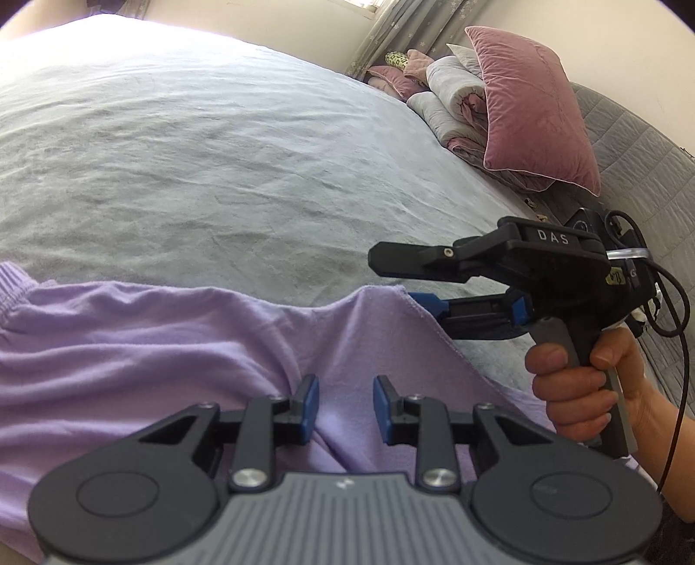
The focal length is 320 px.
Depth reading at pixel [398, 84]?
1: 155.4 cm
2: 228.4 cm
1
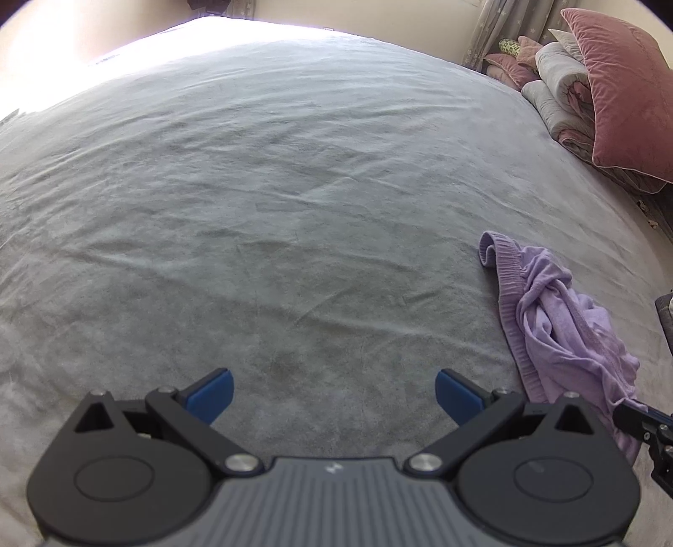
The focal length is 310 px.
Depth reading at pixel [359, 224]?
1: 47.0 cm
2: 27.6 cm
2
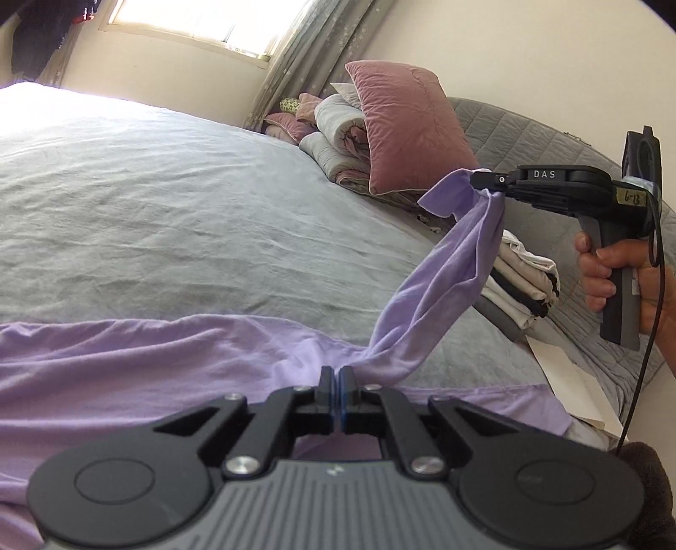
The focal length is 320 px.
Depth reading at pixel [227, 322]?
1: 24.1 cm
2: 11.0 cm
1
